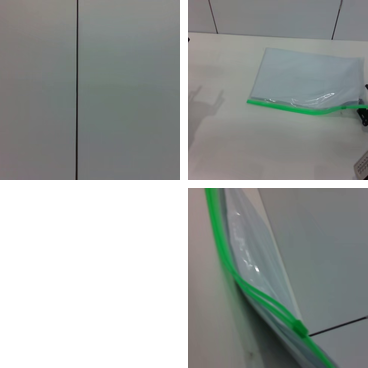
Operator: Depth to point (317, 270), please. [centimetres]
Robot: 44.4
Operator: Work out how far point (328, 261) is from the camera's viewpoint. [centimetres]
Robot: 44.0
Operator: Need depth of point (295, 234) from the camera. [centimetres]
Robot: 46.9
Operator: How far off is point (345, 280) from whoever took this picture? [centimetres]
Robot: 42.4
